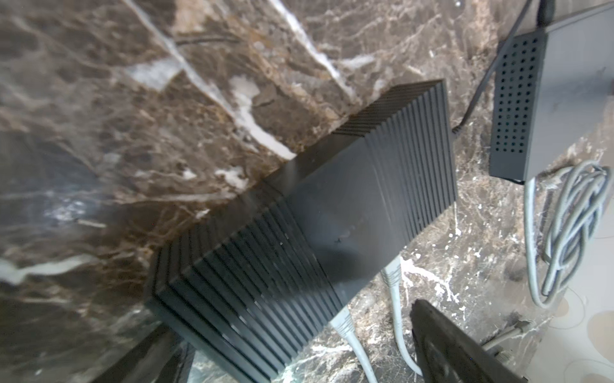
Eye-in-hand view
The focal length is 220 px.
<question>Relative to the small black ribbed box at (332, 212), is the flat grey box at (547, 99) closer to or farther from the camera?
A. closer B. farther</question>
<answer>B</answer>
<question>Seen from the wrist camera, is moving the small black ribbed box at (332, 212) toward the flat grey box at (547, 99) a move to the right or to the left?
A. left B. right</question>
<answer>B</answer>
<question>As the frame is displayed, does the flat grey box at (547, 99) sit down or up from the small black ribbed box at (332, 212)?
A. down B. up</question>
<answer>B</answer>
